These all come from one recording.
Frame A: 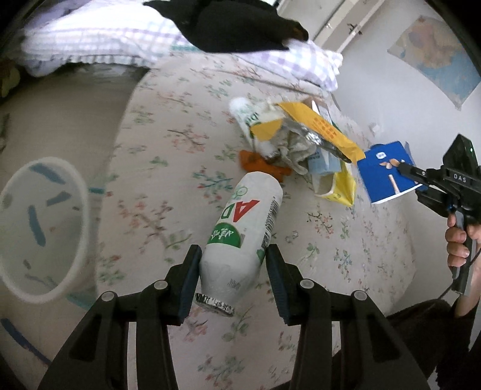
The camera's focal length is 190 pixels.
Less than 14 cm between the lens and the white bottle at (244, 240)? Yes.
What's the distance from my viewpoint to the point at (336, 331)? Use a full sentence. The camera is separated from the point at (336, 331) by 15.5 cm.
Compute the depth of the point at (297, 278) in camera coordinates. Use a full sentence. The camera is separated from the point at (297, 278) by 8.0 cm.
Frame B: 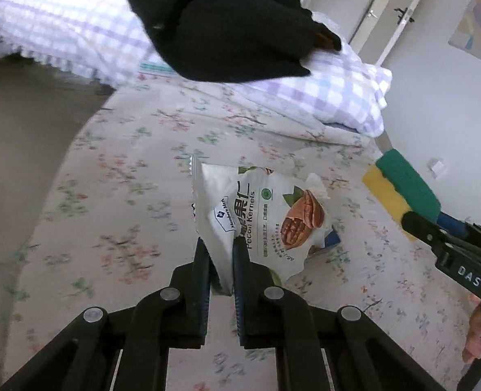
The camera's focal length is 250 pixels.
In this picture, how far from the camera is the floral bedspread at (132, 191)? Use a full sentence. The floral bedspread at (132, 191) appears at a camera distance of 22.8 cm.
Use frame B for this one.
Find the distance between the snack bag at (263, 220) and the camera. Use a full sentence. The estimated depth of the snack bag at (263, 220) from the camera is 14.7 cm.
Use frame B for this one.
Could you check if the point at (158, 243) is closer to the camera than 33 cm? Yes.
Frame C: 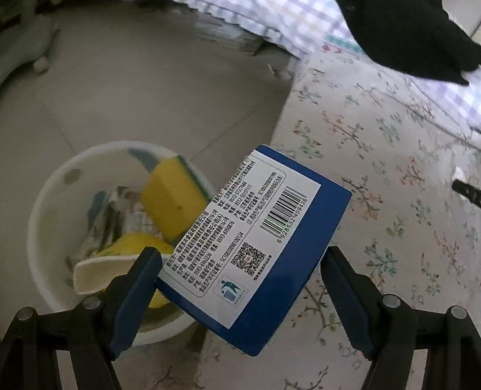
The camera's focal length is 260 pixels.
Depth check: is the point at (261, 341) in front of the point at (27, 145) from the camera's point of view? Yes.
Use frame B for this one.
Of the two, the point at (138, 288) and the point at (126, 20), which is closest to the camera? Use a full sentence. Of the point at (138, 288) and the point at (126, 20), the camera is closer to the point at (138, 288).
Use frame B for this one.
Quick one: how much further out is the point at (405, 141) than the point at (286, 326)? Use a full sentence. The distance from the camera to the point at (405, 141) minus the distance to the point at (286, 326) comes out to 123.9 cm.
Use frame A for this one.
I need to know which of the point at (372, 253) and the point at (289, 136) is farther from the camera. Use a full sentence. When the point at (372, 253) and the point at (289, 136) are compared by camera distance, the farther is the point at (372, 253).
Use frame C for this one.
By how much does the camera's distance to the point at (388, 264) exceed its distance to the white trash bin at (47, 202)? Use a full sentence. Taking the white trash bin at (47, 202) as the reference, the point at (388, 264) is farther away by 2.9 cm.
